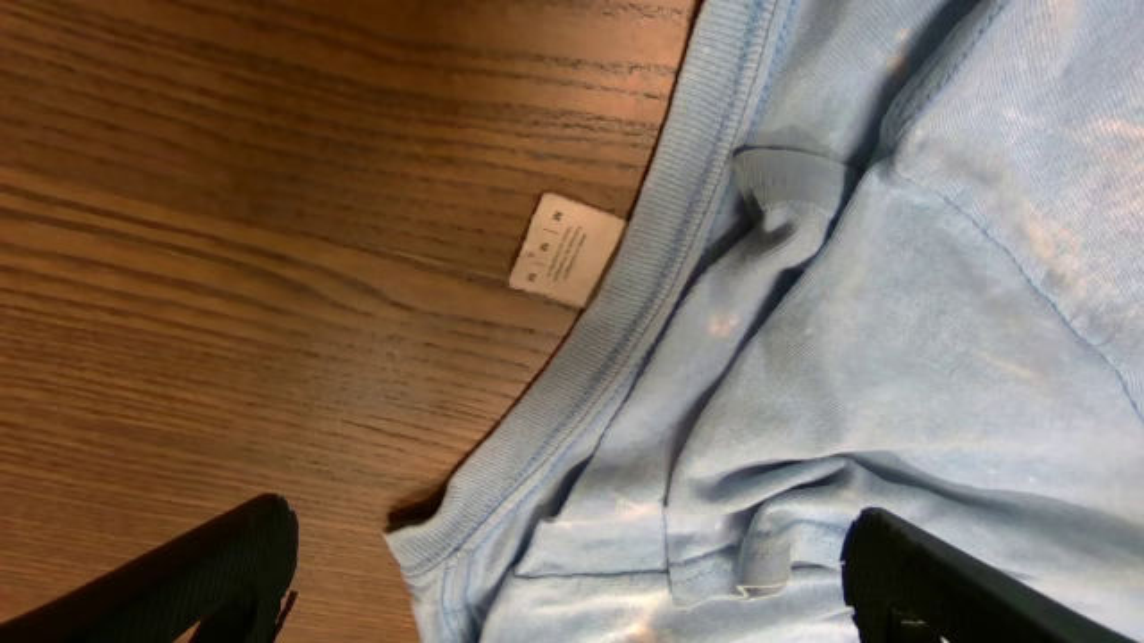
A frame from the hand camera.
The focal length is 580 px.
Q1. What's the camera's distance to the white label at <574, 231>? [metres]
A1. 0.149

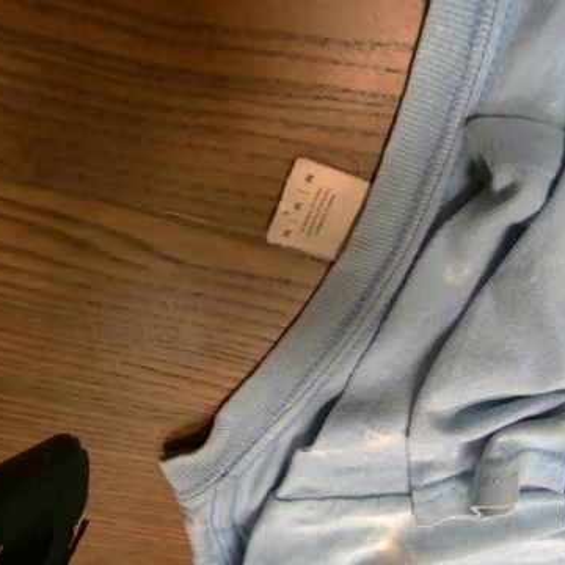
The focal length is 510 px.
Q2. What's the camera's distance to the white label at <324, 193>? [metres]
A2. 0.147

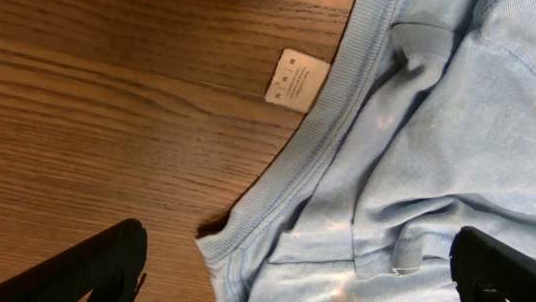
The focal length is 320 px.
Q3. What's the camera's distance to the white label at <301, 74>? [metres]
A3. 0.149

